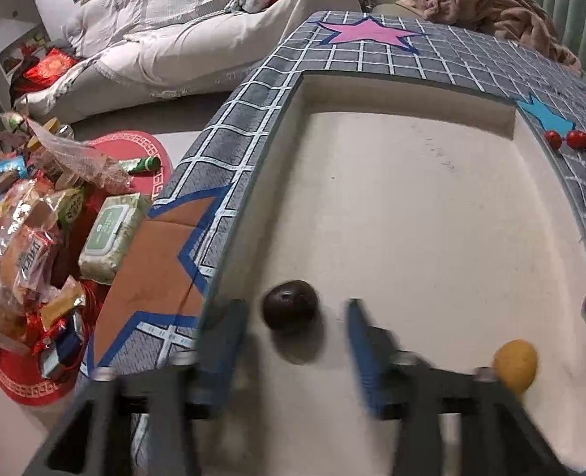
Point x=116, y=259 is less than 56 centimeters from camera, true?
yes
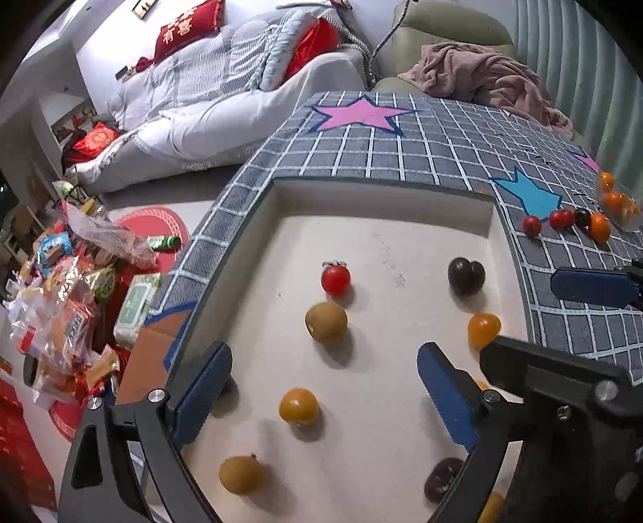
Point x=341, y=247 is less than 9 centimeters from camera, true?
no
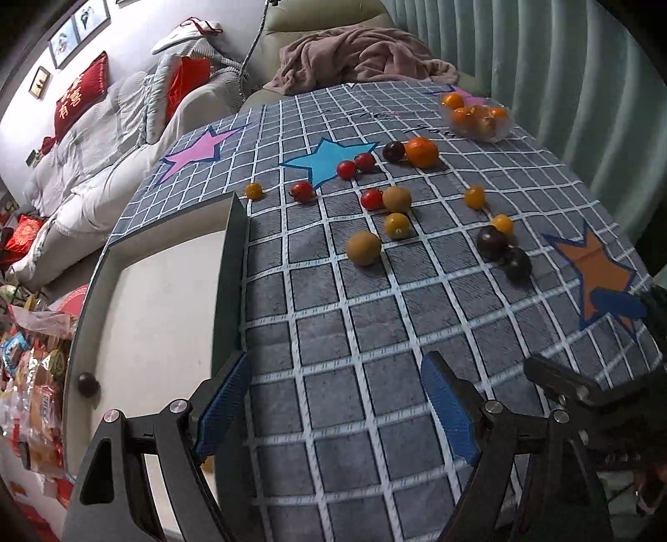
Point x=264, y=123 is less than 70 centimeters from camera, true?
yes
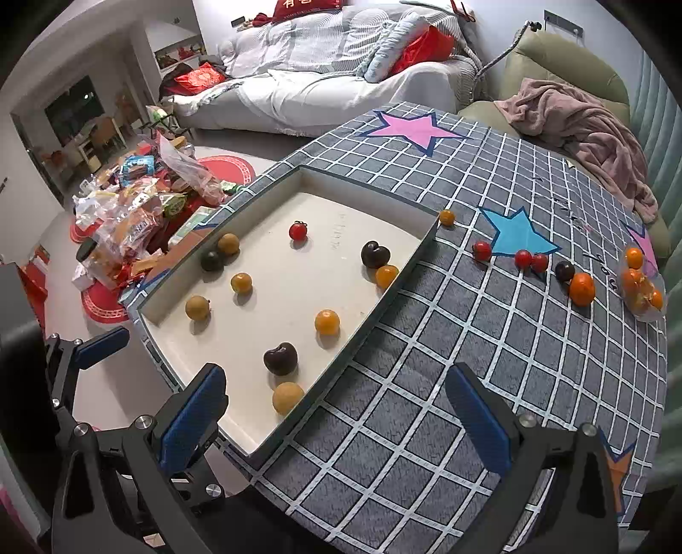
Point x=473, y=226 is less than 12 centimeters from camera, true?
no
